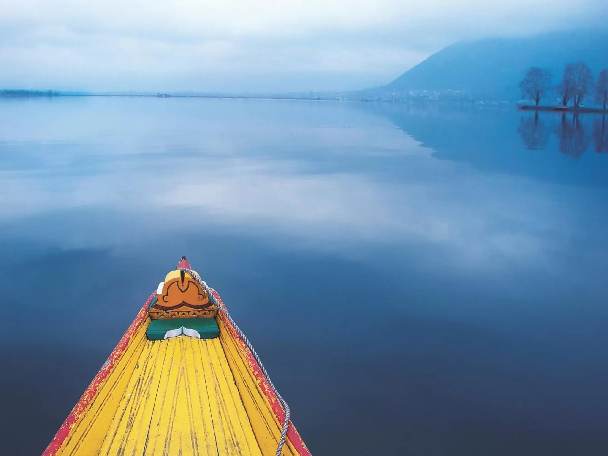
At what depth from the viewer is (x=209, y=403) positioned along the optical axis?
523 cm

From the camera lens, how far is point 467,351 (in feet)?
26.7

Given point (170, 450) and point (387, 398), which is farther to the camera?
point (387, 398)

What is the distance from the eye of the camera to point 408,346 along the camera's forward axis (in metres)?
8.32

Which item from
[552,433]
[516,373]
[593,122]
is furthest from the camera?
[593,122]

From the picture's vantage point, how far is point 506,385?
7238 millimetres

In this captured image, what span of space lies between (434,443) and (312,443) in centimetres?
154

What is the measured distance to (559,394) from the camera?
6.99 m

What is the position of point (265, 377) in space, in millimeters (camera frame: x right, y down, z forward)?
(-418, 1615, 5250)

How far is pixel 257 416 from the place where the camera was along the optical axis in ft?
16.1

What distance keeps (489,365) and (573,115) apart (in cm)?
8339

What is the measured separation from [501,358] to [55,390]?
272 inches

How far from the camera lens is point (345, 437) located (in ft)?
20.3

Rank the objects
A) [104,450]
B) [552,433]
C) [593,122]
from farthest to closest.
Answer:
[593,122]
[552,433]
[104,450]

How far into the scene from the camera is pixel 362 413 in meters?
6.60

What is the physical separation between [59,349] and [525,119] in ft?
264

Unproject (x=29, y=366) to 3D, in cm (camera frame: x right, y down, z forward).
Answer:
(-430, 217, 765)

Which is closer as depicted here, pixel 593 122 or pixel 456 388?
pixel 456 388

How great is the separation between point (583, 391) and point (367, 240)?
25.5 feet

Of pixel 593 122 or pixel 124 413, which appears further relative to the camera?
pixel 593 122

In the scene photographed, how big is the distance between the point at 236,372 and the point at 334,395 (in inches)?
72.1

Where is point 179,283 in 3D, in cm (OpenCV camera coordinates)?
(-188, 83, 734)

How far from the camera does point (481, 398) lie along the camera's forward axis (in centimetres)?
692
